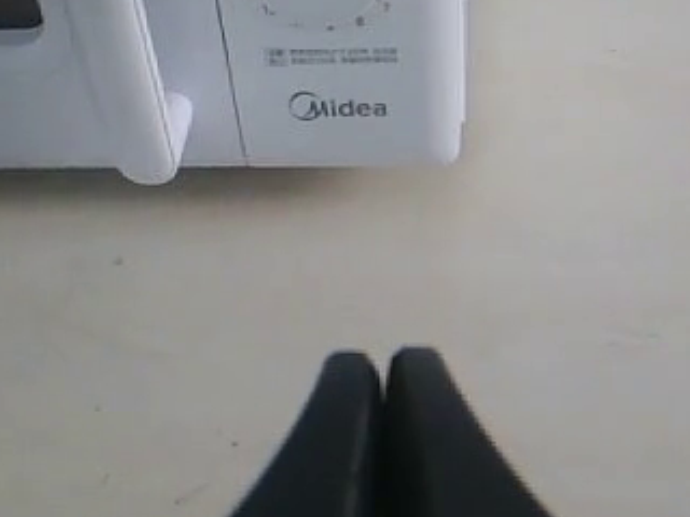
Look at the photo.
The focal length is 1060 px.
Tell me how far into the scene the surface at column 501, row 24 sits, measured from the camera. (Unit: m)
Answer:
0.498 meters
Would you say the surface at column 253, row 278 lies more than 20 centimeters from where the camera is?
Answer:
Yes
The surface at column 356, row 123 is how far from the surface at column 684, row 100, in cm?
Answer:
15.6 centimeters
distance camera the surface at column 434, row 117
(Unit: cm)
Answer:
36.5 centimeters
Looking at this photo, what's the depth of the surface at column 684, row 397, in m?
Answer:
0.325 meters
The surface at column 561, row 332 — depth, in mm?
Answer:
349 millimeters
